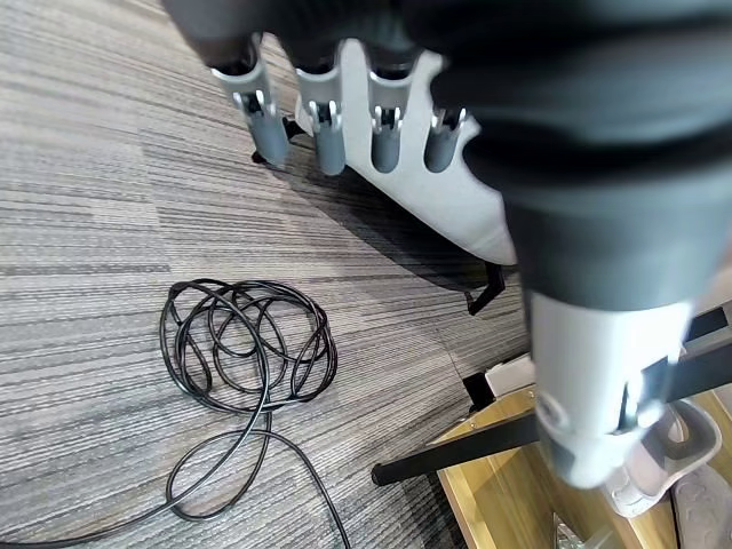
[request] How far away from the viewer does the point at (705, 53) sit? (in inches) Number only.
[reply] 1.4
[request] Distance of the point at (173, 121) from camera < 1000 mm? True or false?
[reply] True
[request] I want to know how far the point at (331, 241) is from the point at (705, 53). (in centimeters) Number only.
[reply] 57.9
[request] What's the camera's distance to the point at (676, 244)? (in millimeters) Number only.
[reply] 46
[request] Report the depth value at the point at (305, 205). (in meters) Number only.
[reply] 0.615
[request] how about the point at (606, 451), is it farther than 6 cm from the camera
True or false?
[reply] True
